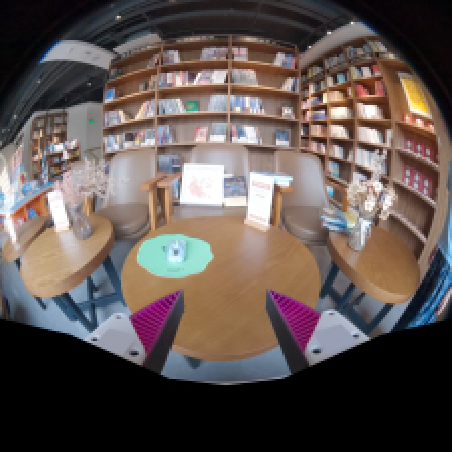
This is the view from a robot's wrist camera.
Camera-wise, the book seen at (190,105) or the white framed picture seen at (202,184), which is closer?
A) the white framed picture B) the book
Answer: A
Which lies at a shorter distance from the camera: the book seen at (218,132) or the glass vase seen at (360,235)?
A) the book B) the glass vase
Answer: B
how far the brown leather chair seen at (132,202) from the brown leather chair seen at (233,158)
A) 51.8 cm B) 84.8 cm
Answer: B
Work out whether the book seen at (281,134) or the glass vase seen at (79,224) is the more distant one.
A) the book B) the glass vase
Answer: A
